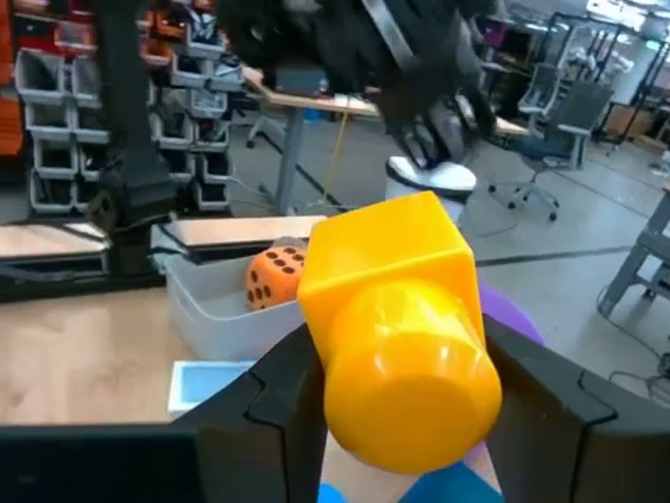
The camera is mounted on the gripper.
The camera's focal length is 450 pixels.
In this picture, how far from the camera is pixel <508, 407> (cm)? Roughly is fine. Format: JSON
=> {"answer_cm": 8}
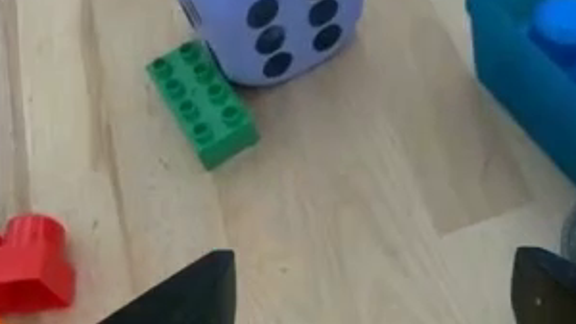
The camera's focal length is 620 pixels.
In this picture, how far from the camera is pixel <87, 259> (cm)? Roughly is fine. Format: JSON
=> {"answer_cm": 30}
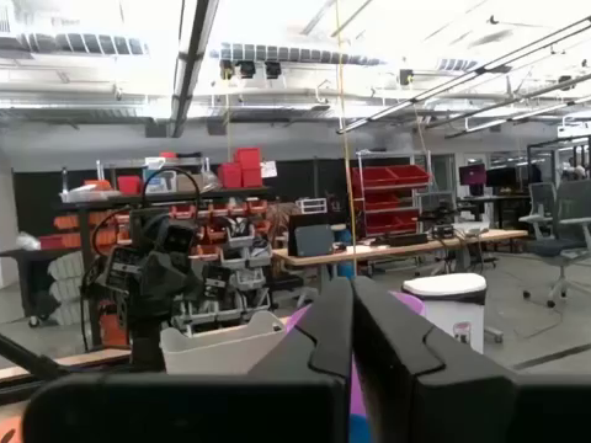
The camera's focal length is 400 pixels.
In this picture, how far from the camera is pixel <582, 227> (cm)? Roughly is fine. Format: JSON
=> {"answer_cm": 335}
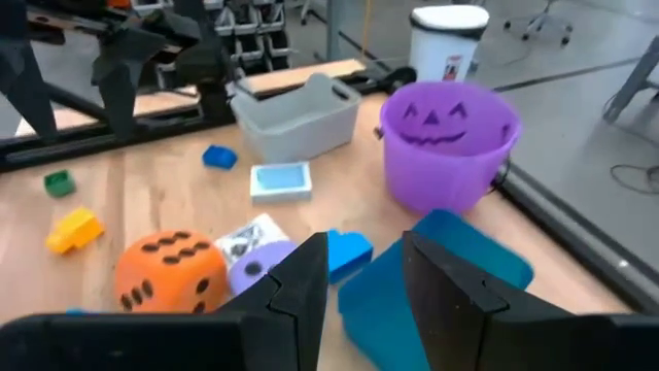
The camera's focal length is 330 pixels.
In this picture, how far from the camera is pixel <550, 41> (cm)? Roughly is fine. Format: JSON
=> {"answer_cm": 338}
